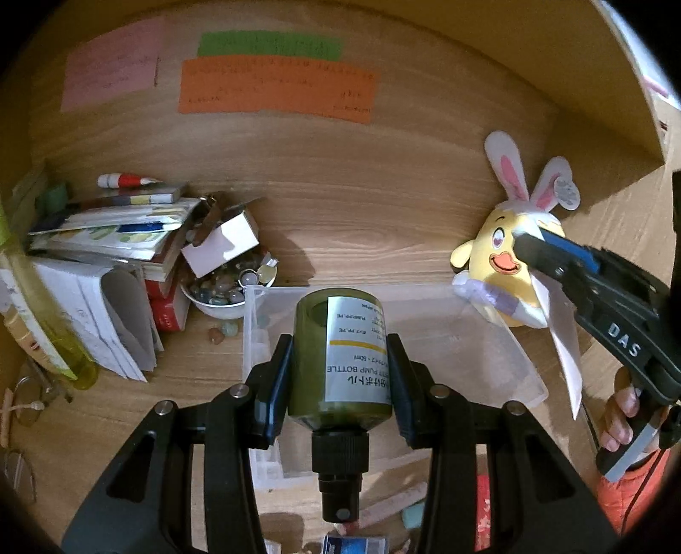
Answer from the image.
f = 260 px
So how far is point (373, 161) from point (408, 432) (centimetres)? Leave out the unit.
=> 28.3
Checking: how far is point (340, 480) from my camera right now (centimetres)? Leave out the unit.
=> 6.7
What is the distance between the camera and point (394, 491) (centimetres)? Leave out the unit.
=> 16.1
